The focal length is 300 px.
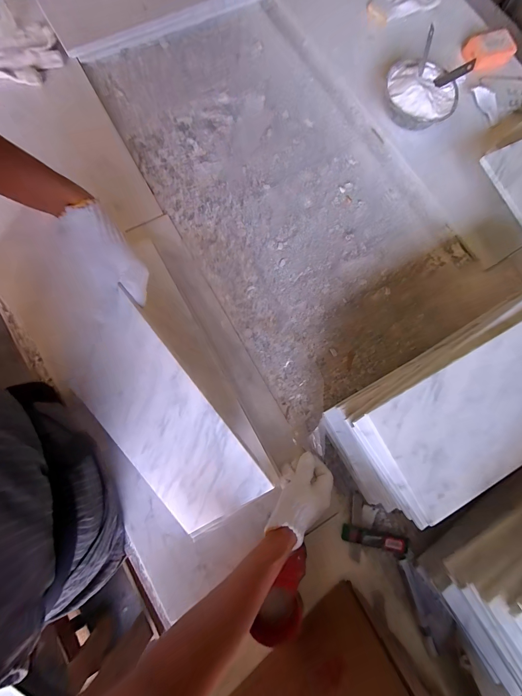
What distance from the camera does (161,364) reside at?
0.368 metres

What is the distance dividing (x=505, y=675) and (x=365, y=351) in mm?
464

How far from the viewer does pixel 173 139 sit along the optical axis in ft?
2.000

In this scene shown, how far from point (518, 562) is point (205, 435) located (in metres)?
0.401

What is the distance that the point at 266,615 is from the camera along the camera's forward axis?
420 mm

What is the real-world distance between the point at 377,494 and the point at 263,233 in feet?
1.619

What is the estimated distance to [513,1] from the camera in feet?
4.316

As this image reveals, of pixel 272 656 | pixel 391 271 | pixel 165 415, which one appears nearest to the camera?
pixel 165 415

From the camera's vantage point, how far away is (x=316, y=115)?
64.1 cm

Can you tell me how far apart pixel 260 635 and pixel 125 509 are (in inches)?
10.32

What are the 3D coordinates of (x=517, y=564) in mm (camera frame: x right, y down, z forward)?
(301, 254, 350)

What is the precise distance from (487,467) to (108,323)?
51.4 cm

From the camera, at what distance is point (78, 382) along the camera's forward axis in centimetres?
41.0

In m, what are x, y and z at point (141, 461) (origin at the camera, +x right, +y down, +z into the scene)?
(-0.162, 0.154, 0.403)

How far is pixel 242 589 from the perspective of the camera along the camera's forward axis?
32.8 centimetres

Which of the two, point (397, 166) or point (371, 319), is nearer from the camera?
point (371, 319)

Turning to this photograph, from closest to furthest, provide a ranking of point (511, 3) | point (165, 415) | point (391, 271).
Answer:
point (165, 415), point (391, 271), point (511, 3)

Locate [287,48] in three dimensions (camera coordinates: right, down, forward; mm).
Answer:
(59, -677, 674)

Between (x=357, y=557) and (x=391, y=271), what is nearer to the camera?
(x=357, y=557)

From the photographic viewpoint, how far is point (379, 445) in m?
0.385

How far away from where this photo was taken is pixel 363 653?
342mm

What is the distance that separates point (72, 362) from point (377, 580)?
0.570m

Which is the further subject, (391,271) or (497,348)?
(391,271)
